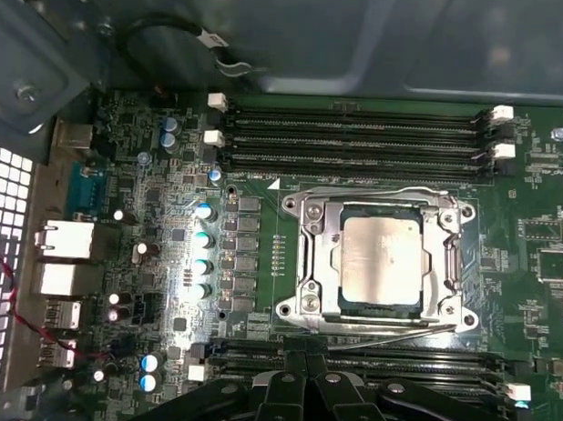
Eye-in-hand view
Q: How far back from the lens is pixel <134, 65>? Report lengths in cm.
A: That's 17.6 centimeters.
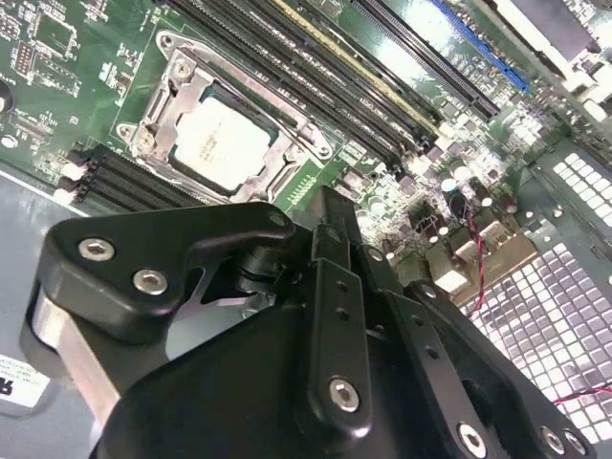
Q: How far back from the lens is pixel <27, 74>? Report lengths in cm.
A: That's 19.2 centimeters.
